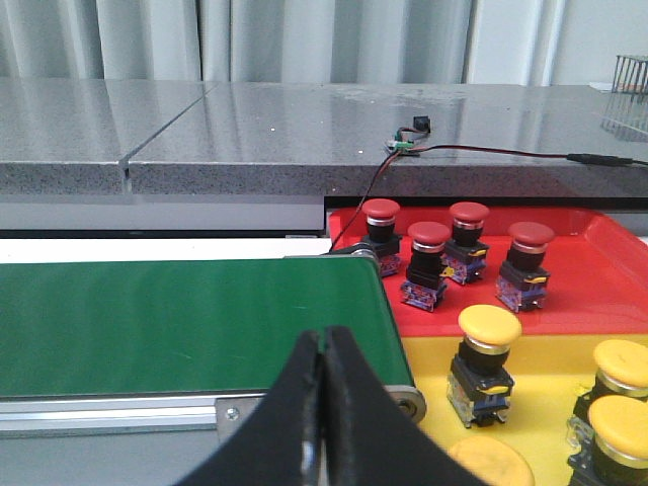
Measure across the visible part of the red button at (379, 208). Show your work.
Physical span ~ 3.6 cm
Opposite edges: (361, 208), (399, 208)
Apparent span = 399 - 361 = 38 px
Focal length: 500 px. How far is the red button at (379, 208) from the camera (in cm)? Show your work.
Distance from the camera = focal length * physical span / apparent span = 500 * 3.6 / 38 = 47.4 cm
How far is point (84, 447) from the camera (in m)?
0.284
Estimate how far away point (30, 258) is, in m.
0.555
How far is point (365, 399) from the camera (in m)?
0.082
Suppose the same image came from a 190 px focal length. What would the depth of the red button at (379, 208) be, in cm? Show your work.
Distance from the camera = focal length * physical span / apparent span = 190 * 3.6 / 38 = 18.0 cm
